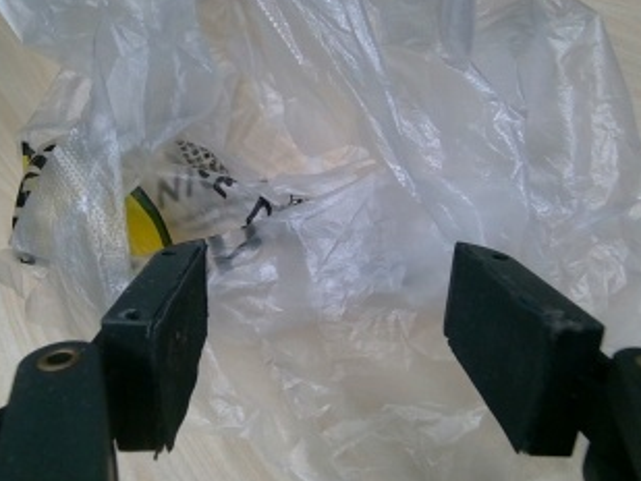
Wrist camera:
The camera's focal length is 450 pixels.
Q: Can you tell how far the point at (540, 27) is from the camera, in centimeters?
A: Estimated at 19.7 centimeters.
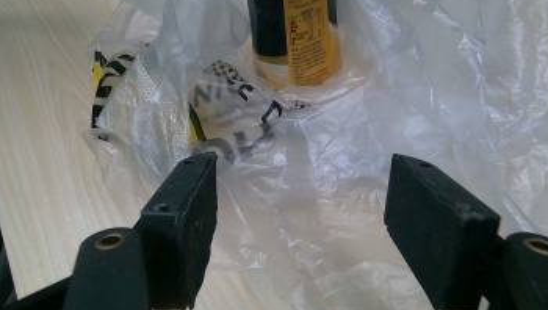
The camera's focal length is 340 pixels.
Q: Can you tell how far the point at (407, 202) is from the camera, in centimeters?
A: Estimated at 8.9 centimeters.
